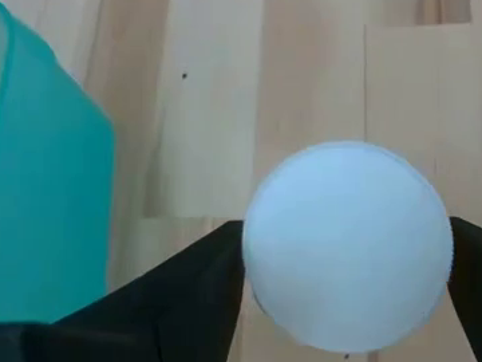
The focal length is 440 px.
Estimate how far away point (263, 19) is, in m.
0.189
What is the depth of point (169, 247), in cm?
16.5
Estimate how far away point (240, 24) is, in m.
0.190
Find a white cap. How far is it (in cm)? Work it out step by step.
Location: (347, 239)
Edge pixels: (347, 142), (347, 351)
Apparent span = 351 − 142 = 209 px
Real span ≈ 4.3 cm
Distance from the camera = focal length × real span ÷ apparent span = 440 × 4.3 ÷ 209 = 9.1 cm
